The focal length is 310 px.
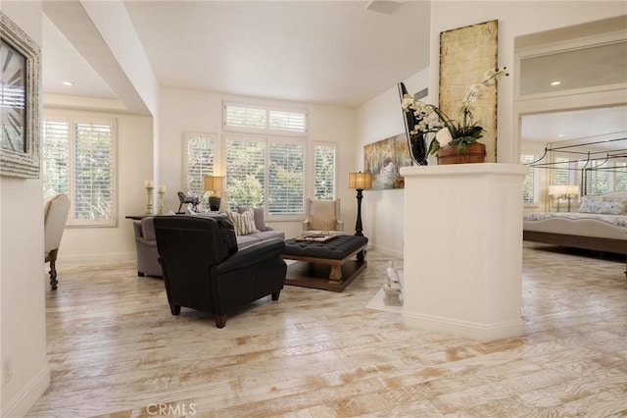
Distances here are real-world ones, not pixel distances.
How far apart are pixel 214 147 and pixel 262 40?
8.34 feet

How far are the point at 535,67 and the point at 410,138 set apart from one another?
1.37 metres

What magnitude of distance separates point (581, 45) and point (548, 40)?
27 cm

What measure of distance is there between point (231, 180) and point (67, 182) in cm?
256

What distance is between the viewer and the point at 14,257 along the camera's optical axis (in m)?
1.40

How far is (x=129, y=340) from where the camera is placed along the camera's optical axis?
222 cm

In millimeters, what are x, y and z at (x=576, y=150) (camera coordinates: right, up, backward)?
(7968, 1766, -9367)

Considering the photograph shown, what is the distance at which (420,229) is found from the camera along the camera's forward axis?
95.8 inches

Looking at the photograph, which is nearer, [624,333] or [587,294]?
[624,333]

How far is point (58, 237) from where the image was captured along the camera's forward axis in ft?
11.7

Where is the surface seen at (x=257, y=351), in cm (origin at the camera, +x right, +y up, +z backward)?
(-38, -96, -207)

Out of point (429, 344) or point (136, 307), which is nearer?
point (429, 344)

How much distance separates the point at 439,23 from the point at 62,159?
555cm

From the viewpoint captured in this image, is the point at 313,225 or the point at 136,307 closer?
the point at 136,307

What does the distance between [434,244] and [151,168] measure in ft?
15.0

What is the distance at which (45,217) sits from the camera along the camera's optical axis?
3.27 metres

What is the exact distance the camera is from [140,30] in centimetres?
362

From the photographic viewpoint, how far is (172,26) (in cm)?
354

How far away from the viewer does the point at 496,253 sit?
2.25m

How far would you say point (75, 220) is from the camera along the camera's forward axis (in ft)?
16.3

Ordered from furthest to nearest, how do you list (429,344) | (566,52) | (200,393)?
(566,52) > (429,344) > (200,393)

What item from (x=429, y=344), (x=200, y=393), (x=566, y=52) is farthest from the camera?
(x=566, y=52)

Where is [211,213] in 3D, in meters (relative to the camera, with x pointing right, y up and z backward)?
(-1.68, -0.07, -5.07)
